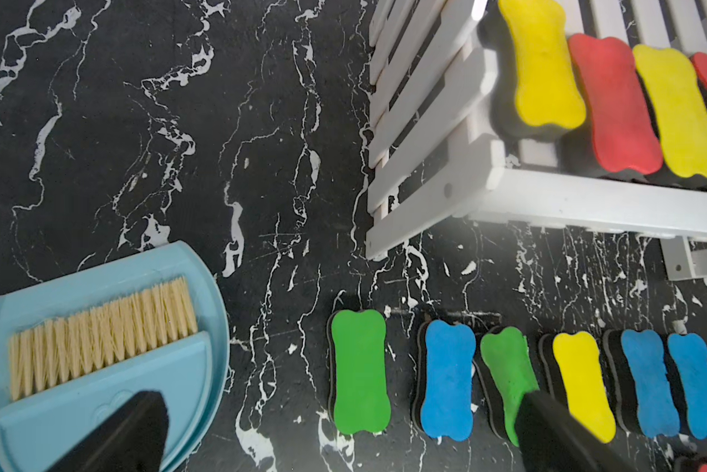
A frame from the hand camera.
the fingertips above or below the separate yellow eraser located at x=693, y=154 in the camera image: Below.
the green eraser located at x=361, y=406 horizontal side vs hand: Right.
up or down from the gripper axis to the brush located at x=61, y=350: Down.
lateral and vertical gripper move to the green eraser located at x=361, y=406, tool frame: Right: 0.4 in, then down: 5.3 in.
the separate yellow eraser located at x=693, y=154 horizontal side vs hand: Right.
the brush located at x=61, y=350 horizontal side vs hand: Left.
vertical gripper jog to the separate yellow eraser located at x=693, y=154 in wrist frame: Up: 1.1 in.
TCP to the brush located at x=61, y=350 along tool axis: 4.0 in.
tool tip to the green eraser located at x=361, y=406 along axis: 3.9 in.
